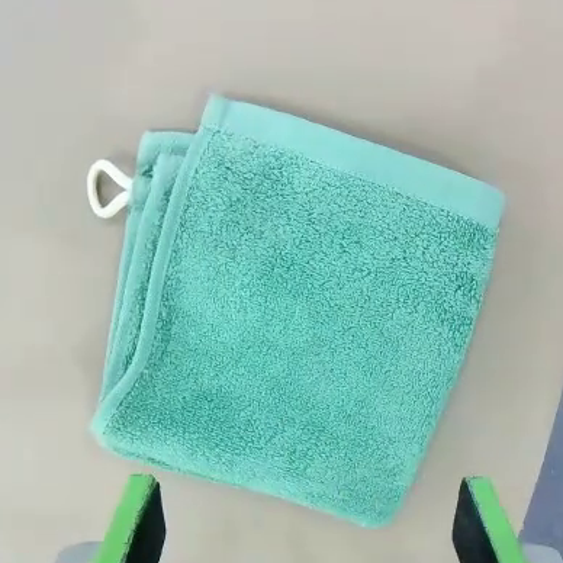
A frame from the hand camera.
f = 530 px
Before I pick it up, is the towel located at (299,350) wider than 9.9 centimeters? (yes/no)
yes

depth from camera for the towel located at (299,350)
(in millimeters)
~248 millimeters

